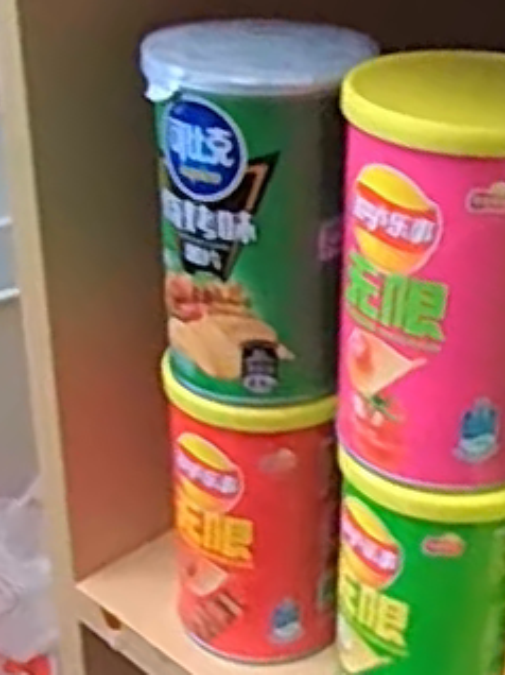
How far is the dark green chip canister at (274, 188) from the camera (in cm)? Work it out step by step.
Edges: (259, 19), (259, 404)
True size ≈ 12.4 cm
Apparent size = 404 - 19 = 385 px
Focal length ≈ 1190 px
Distance = focal length × true size / apparent size = 1190 × 12.4 / 385 = 38.3 cm
